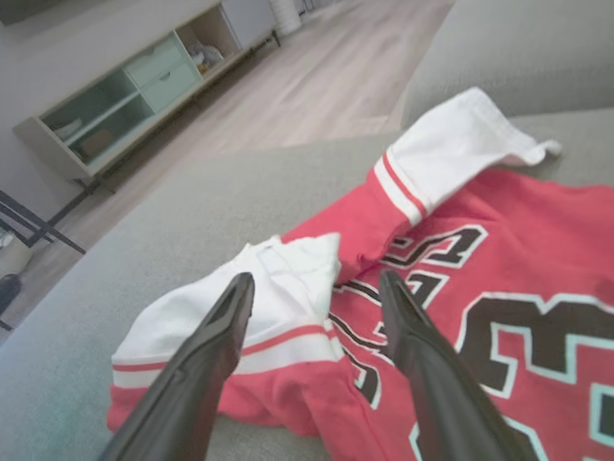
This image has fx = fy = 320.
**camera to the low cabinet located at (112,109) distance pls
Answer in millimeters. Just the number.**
1884

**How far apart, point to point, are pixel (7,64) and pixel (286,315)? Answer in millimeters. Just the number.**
2286

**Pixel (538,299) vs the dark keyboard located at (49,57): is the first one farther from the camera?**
No dark keyboard in view.

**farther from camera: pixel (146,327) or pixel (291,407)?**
pixel (146,327)

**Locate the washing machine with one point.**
Not in frame.

